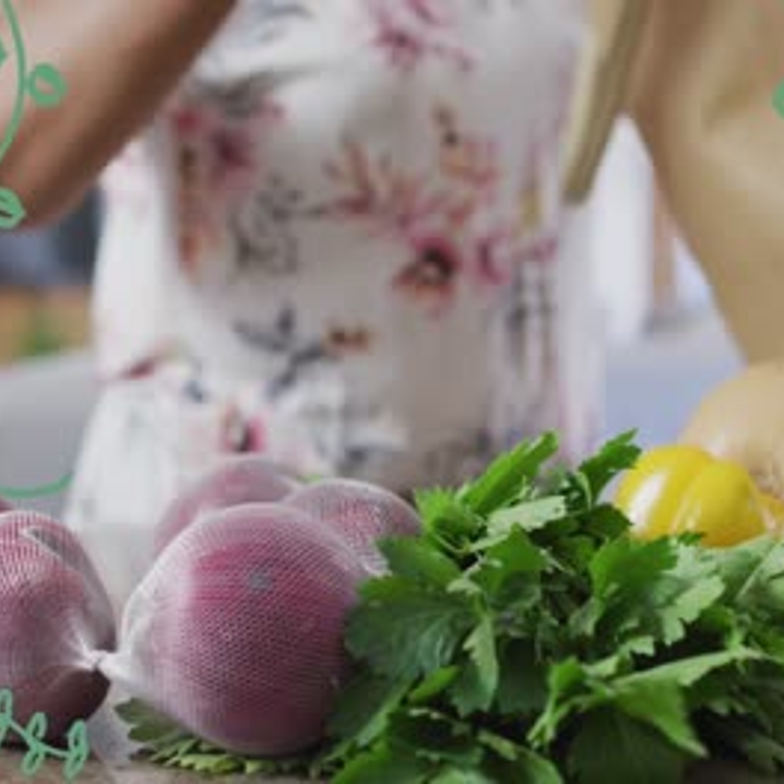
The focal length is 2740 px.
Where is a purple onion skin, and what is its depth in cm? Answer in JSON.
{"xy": [245, 631], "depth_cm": 90.4}
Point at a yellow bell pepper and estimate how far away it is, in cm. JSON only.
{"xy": [696, 497], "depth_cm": 106.4}
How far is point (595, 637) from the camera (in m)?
0.905
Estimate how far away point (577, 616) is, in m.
0.905
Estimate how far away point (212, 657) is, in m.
0.901
